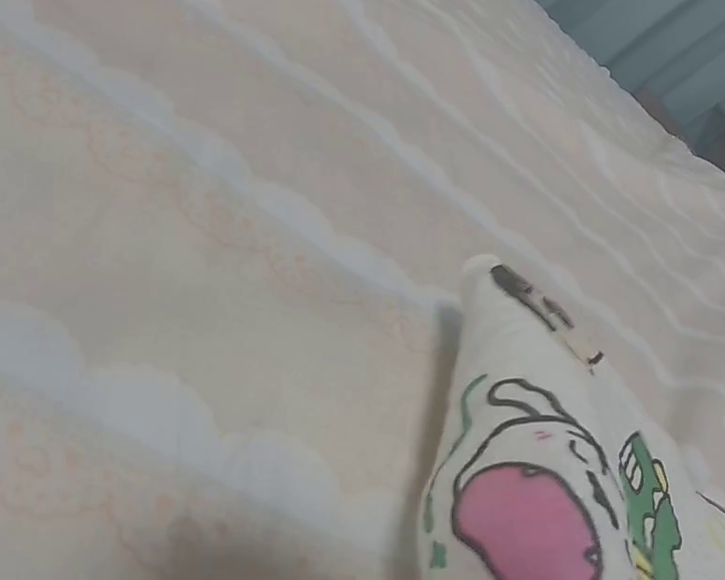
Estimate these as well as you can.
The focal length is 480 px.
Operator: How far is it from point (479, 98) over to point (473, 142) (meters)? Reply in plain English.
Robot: The distance from point (479, 98) to point (473, 142) is 0.066 m.
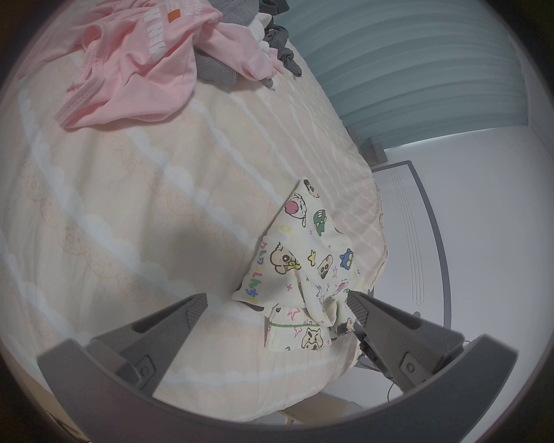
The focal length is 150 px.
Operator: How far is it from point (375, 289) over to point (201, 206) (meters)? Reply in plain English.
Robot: The distance from point (375, 289) to point (201, 206) is 0.928 m.
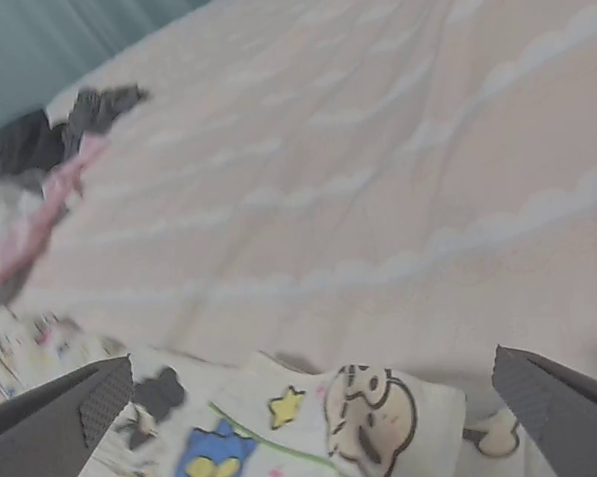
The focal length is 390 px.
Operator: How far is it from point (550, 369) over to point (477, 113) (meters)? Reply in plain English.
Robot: The distance from point (550, 369) to point (477, 113) is 0.161 m.
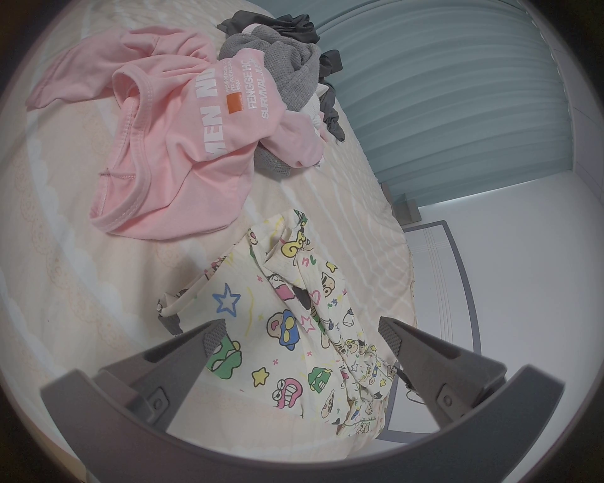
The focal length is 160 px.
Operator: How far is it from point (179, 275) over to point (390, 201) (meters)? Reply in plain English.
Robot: The distance from point (179, 275) to point (390, 201) is 1.590 m.
